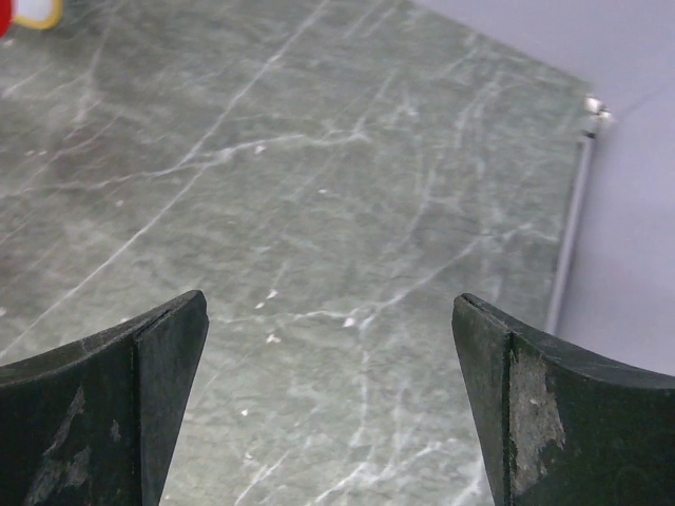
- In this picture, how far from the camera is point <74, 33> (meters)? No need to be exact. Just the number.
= 0.41
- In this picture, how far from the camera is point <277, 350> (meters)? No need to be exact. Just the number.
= 0.38
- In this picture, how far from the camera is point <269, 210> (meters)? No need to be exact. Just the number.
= 0.41
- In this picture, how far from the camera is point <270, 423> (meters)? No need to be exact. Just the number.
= 0.37
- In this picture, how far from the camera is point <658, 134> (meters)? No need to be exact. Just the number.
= 0.44
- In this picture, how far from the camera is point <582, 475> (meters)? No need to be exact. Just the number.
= 0.07
